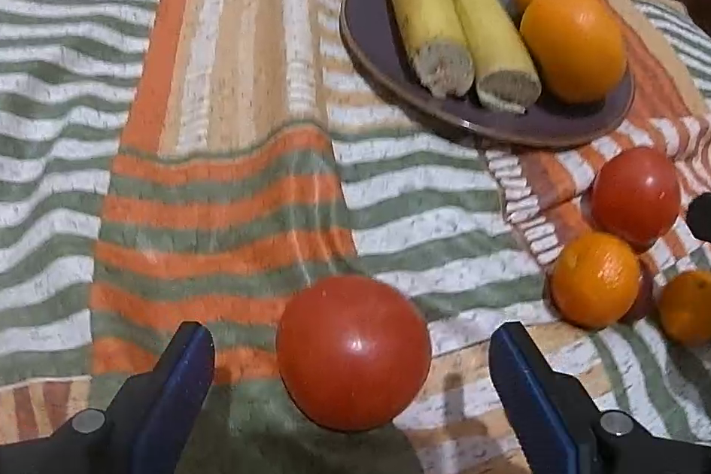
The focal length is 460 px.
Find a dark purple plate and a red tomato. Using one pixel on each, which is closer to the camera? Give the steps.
Dark purple plate: pixel (370, 26), depth ≈ 25.9 cm
Red tomato: pixel (353, 346), depth ≈ 12.7 cm
Depths: 12.7 < 25.9
Closer to the camera: red tomato
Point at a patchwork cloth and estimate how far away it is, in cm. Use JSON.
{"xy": [140, 135], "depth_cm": 21.3}
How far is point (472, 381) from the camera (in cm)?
15.5
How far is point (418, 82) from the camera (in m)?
0.243
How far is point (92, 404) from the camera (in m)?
0.122
